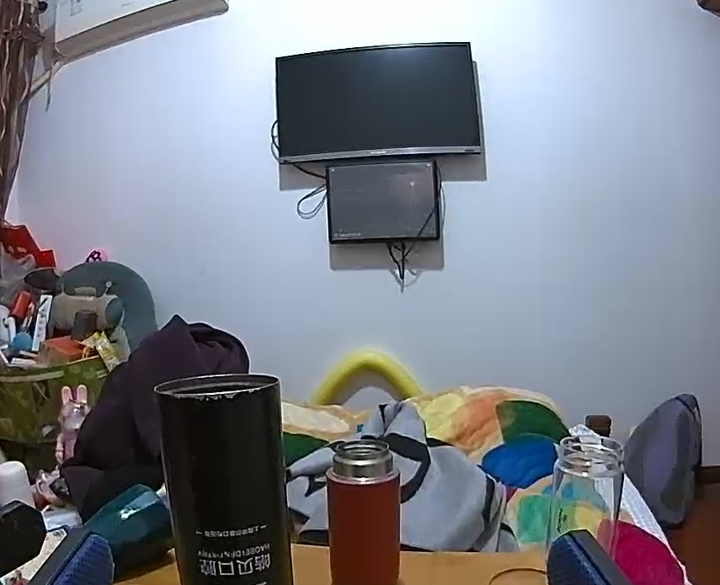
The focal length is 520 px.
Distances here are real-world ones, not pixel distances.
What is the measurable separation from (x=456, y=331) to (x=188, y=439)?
1723 millimetres

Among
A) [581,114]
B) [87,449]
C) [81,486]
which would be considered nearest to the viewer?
[81,486]

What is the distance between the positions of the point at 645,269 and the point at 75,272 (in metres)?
2.281

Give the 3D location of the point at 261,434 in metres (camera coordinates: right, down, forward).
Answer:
(-0.045, 0.065, 0.229)

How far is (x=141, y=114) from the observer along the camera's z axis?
6.580ft

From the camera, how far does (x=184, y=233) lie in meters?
2.008

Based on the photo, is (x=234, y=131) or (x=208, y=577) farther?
(x=234, y=131)

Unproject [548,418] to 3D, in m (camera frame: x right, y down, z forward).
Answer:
(0.397, 0.249, 1.012)

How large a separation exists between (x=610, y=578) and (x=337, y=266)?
186.2 centimetres

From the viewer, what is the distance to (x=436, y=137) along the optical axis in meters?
1.796

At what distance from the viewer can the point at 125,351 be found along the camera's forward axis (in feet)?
6.005

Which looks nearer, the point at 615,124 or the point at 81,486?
the point at 81,486

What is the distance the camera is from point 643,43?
170.0 centimetres

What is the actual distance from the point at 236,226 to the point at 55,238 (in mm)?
910

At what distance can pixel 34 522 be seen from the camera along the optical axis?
0.119m

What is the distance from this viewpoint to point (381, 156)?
6.061 ft

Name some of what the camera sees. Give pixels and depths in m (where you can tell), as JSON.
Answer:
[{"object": "red flask", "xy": [364, 519], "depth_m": 0.376}, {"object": "clear glass jar", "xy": [587, 495]}, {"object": "colourful quilt", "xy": [470, 437]}]

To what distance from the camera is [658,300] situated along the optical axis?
175.3cm
